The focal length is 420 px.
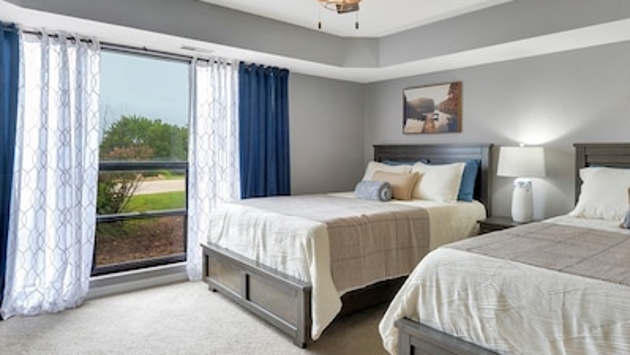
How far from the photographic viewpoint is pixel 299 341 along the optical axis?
9.35 feet

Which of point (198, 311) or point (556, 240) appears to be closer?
point (556, 240)

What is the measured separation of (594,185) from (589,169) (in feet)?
0.66

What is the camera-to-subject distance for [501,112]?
395 cm

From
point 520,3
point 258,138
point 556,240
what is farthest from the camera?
point 258,138

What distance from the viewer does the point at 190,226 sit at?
442 centimetres

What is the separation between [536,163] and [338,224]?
73.5 inches

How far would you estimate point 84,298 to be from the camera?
392cm

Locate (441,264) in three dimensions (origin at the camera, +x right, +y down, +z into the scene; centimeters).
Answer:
(62, 42, 196)

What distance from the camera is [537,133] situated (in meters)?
3.65

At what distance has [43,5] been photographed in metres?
3.12

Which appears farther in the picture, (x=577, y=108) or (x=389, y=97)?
(x=389, y=97)

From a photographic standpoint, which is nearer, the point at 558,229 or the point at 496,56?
the point at 558,229

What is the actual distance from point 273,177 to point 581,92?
325 cm

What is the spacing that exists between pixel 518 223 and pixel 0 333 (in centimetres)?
399

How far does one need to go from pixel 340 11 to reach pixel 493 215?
8.55 ft

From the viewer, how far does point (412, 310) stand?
6.76 ft

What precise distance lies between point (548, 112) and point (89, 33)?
402 centimetres

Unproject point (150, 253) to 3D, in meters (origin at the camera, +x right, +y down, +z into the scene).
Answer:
(-1.55, 0.73, 4.46)

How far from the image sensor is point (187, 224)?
4.48 m

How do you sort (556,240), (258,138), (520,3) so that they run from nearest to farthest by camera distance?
(556,240) < (520,3) < (258,138)

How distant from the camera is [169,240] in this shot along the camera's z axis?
4.55 metres

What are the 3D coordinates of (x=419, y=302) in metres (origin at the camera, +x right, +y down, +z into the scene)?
(0.53, 0.62, 2.04)
